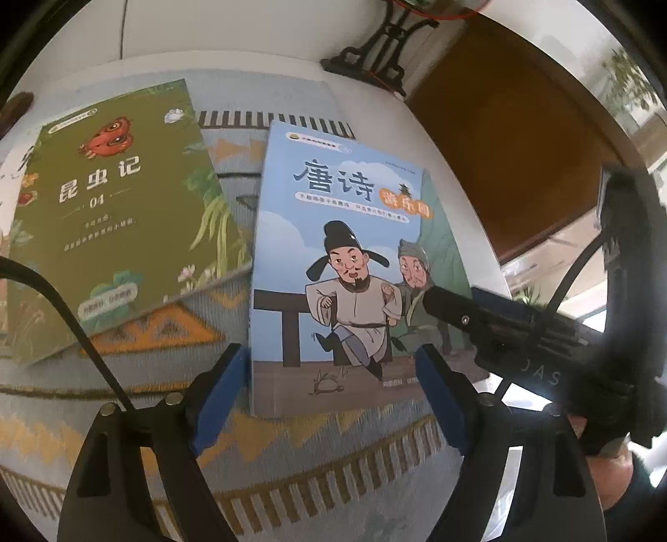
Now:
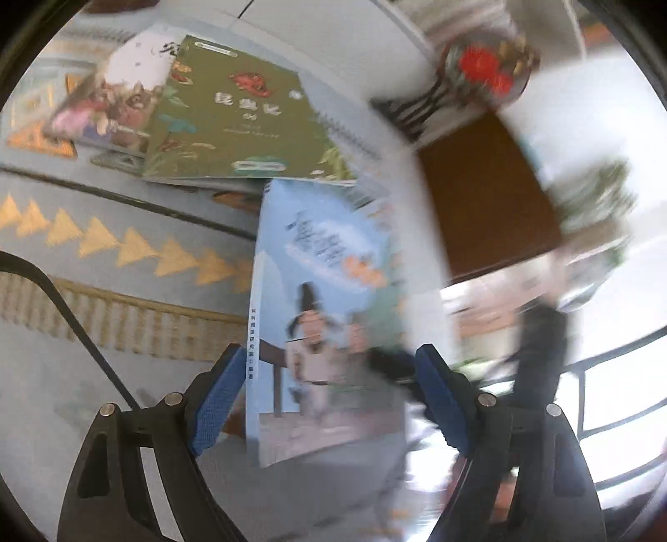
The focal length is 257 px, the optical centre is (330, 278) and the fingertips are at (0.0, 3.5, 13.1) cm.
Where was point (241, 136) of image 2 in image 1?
[84, 249]
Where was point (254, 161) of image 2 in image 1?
[100, 294]
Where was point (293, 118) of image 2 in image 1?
[160, 163]
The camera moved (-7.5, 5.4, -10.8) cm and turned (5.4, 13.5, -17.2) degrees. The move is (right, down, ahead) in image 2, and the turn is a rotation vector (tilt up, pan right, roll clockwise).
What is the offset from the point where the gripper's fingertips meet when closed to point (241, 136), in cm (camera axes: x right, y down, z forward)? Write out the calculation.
Same point in image 1: (84, 249)
Lens distortion: too large to triangulate
Depth by eye ≈ 16.6 cm
Right of the camera ≈ -6.8 cm
Down from the camera ≈ -10.8 cm
From the fingertips = (right, down, depth) − fingertips = (-6.8, -10.8, 16.6) − (0.0, 3.5, 13.1) = (-6.8, -14.3, 3.5) cm
Between the fingers? no
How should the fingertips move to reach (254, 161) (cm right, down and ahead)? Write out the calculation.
Same point in image 1: (100, 294)
Lens distortion: too large to triangulate
Depth by eye ≈ 16.7 cm
Right of the camera ≈ -5.6 cm
Down from the camera ≈ -8.5 cm
From the fingertips = (right, down, depth) − fingertips = (-5.6, -8.5, 16.7) − (0.0, 3.5, 13.1) = (-5.6, -12.0, 3.6) cm
Between the fingers? no
